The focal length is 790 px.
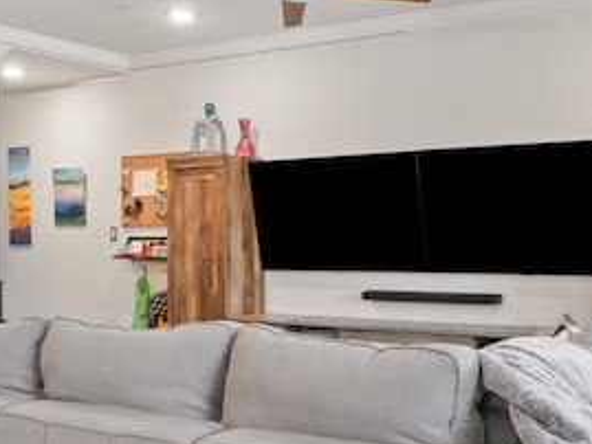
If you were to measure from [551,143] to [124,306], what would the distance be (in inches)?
149

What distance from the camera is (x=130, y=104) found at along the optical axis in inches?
270

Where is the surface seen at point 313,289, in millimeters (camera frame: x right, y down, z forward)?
(142, 478, 5676)

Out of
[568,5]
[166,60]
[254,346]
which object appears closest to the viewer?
[254,346]

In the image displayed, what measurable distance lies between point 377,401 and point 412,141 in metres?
3.76

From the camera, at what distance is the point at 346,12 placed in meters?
5.27

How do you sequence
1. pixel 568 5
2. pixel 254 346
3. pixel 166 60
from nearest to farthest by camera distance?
pixel 254 346, pixel 568 5, pixel 166 60

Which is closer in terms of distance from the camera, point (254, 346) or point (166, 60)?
point (254, 346)

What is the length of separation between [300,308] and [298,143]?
118 cm

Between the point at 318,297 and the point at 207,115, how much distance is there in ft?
5.15

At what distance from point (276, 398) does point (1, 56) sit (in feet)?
16.3

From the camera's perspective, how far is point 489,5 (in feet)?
16.0

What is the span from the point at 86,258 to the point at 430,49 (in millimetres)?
3442

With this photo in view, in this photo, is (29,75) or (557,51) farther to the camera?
(29,75)

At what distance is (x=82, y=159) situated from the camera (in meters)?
7.10

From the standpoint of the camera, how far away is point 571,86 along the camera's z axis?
4.61 metres

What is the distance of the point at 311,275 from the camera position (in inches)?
224

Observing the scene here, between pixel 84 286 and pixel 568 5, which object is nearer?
pixel 568 5

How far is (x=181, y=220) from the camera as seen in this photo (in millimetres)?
5839

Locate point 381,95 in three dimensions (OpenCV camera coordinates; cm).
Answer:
(60, -86, 544)

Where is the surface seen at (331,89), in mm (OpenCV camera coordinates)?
(270, -934, 5694)

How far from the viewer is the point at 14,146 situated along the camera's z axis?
7595 millimetres

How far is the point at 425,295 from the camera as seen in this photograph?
508 centimetres
